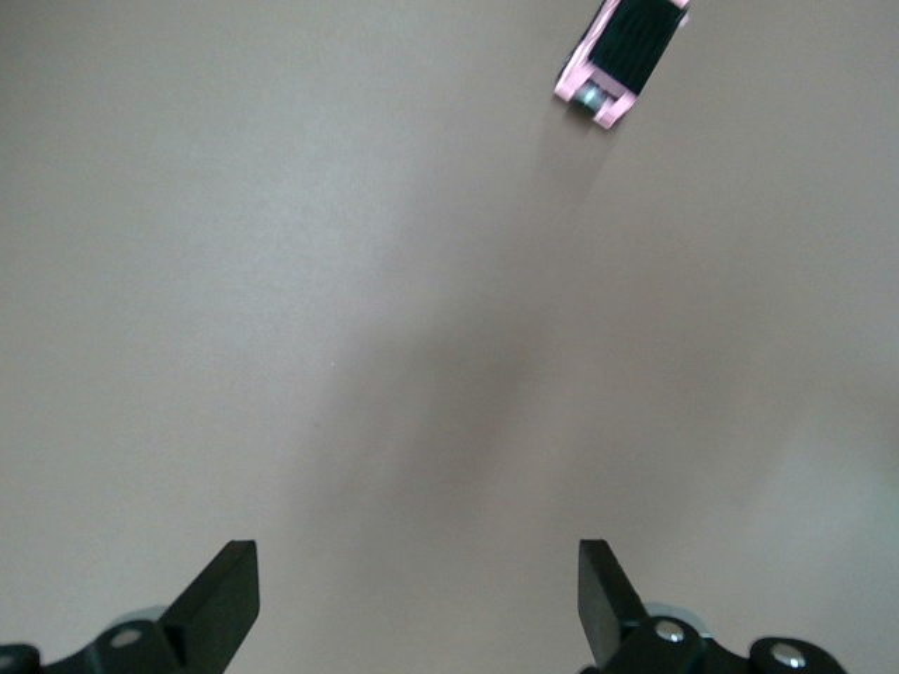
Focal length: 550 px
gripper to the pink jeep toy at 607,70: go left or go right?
right
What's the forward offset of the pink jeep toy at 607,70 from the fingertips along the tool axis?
20 cm
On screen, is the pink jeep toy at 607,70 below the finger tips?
no
